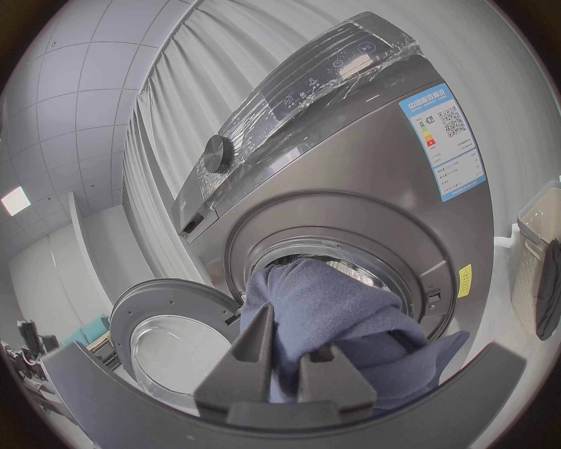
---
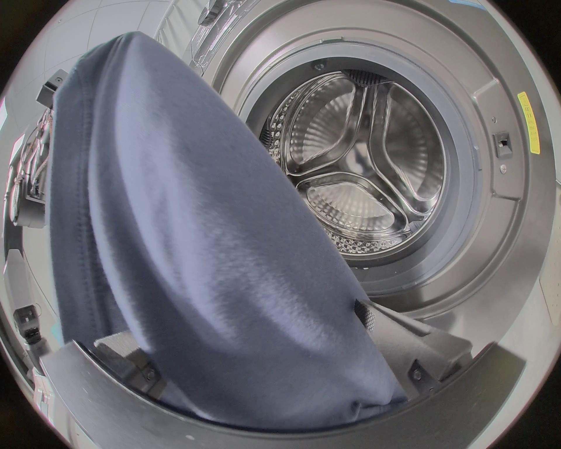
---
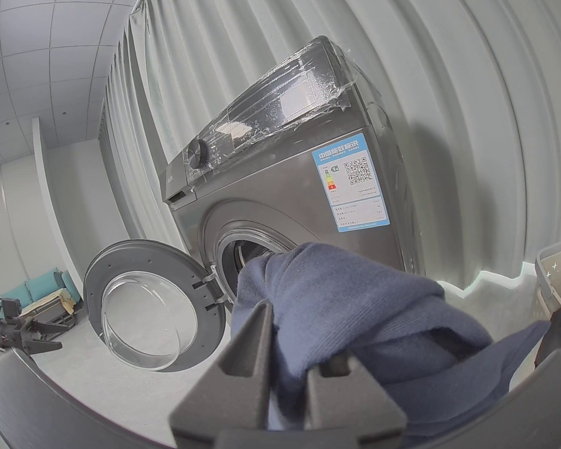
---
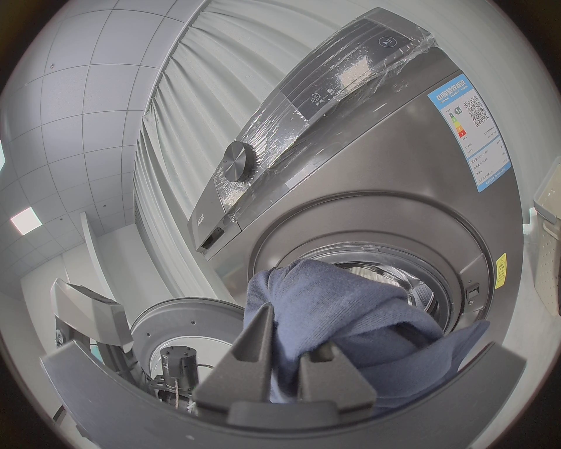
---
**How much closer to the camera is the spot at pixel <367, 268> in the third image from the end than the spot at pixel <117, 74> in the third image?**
1130 millimeters

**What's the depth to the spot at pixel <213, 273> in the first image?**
approximately 380 millimeters

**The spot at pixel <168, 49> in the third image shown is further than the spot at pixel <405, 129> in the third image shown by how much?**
approximately 370 millimeters

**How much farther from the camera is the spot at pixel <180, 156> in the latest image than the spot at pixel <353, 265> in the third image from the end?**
891 millimeters

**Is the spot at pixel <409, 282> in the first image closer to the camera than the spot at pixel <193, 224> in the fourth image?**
yes

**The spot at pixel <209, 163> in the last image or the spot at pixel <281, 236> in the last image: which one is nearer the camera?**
the spot at pixel <281, 236> in the last image

